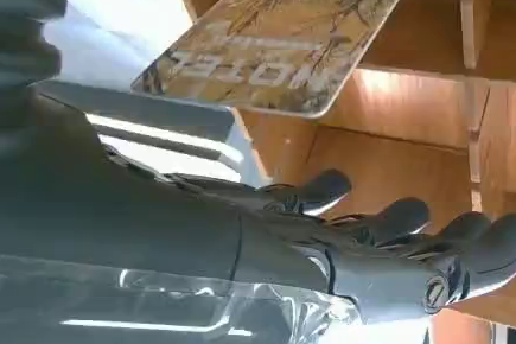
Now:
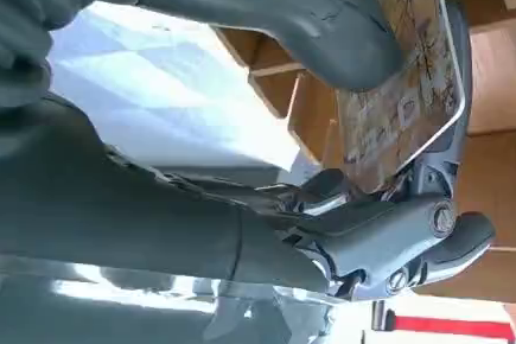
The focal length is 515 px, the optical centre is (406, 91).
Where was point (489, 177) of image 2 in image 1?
[397, 182]
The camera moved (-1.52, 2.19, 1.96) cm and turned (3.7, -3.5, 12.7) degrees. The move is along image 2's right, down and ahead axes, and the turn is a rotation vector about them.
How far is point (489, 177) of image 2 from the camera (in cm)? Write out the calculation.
In image 1: (397, 182)
Lens distortion: small
With the camera's turn undone = (397, 182) rotated by (-3.7, 3.5, -12.7) degrees = (453, 213)
Disparity in x = 453 − 489 = -36 px
Pixels from centre = 453 − 406 = 47 px
Depth = (focal length × move right − pixels from centre × move ahead) / disparity = (515 × (-1.52) − 47 × 1.96) / (-36) = (-782.8 − 92.12) / (-36) = -874.92 / (-36) = 24.3 cm
